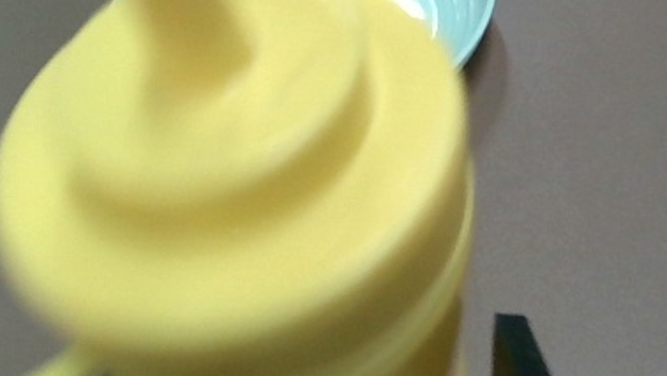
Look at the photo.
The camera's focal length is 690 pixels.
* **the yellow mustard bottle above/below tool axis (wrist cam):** up: 5.8 cm
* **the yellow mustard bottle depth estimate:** 8.1 cm
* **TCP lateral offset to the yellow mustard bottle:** left: 0.9 cm
